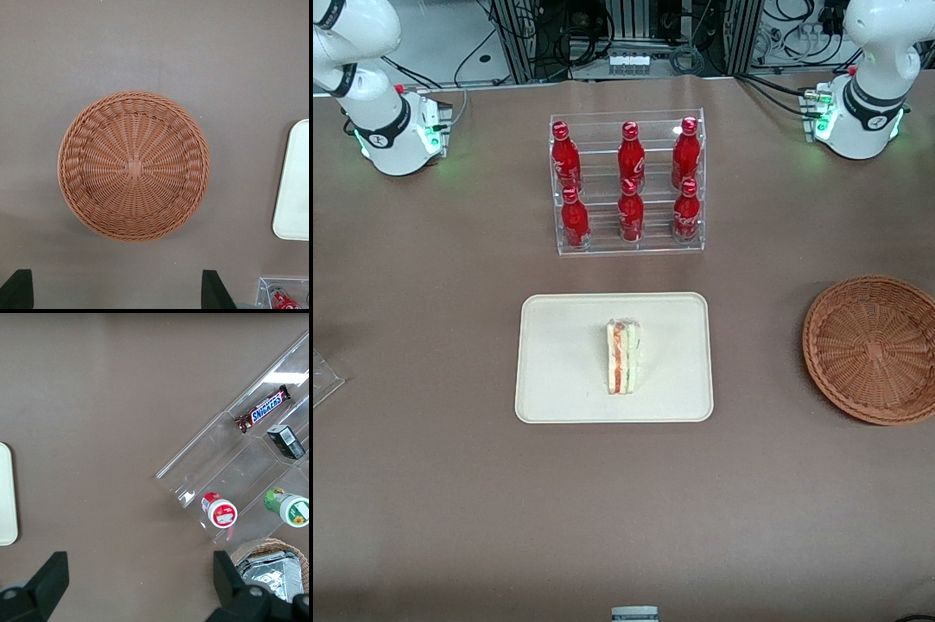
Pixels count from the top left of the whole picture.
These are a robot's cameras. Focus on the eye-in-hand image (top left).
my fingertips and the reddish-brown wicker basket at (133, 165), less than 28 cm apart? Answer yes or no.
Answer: no
